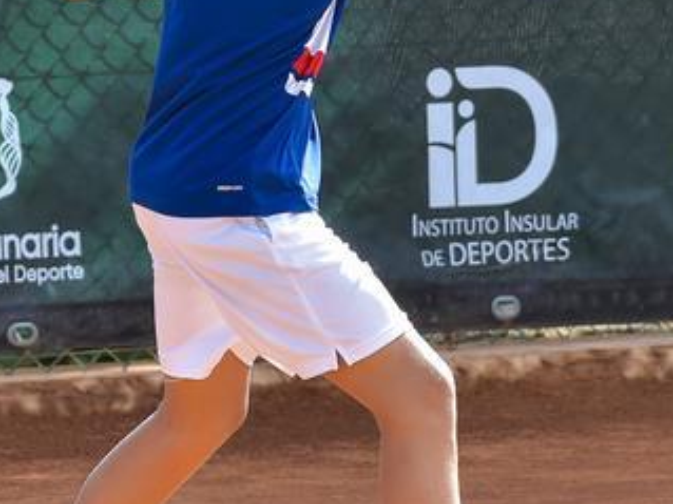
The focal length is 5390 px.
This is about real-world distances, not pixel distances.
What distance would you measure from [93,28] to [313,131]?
532cm

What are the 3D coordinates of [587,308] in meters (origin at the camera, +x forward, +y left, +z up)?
(14.25, -0.66, -0.15)

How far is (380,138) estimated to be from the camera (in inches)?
548

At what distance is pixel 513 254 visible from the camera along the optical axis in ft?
46.3

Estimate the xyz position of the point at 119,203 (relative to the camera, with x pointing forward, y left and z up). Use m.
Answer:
(13.76, 0.55, 0.12)

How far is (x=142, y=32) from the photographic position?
1366cm

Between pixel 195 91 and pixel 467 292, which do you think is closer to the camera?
pixel 195 91

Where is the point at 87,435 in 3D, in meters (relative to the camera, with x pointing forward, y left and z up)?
(14.02, 0.65, -0.48)

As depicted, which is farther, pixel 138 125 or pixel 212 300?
pixel 138 125

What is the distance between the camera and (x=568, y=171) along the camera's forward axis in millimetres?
14098

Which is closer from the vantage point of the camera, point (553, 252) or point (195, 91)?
point (195, 91)

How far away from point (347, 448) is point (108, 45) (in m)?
1.23

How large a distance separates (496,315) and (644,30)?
2.76 ft

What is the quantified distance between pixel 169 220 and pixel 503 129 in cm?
586

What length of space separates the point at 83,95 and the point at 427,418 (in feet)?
18.5

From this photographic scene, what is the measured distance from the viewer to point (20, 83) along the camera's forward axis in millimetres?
13640

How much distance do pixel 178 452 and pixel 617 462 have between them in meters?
4.97

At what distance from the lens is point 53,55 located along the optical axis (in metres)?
13.6

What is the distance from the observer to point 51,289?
13813 millimetres

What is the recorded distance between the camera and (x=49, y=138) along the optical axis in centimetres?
1369

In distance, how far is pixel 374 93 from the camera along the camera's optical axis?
45.5ft
